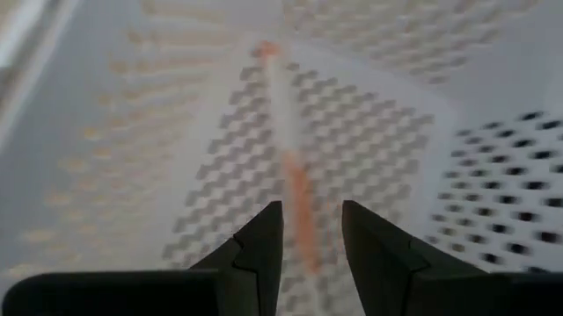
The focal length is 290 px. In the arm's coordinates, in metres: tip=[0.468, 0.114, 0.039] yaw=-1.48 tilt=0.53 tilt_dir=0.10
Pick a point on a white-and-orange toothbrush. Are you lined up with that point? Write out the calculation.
White-and-orange toothbrush: at (295, 181)
Going straight down, the gripper lands at: (304, 211)
Error right in the image ≈ -0.005 m
Error up in the image ≈ 0.014 m
Image right, in the arm's axes = (cos(yaw), sin(yaw)) = (cos(-1.48), sin(-1.48)) = (0.091, -0.996)
Image up, in the arm's axes = (-sin(yaw), cos(yaw)) = (0.996, 0.091)
Move = error right × image right + error up × image up = -0.005 × (0.091, -0.996) + 0.014 × (0.996, 0.091) = (0.013, 0.006) m
Goal = tip + move = (0.468, 0.114) + (0.013, 0.006) = (0.481, 0.120) m
Distance to move = √(0.013² + 0.006²) = 0.014 m
Lined up (within 0.02 m)? 0.014 < 0.02, so yes
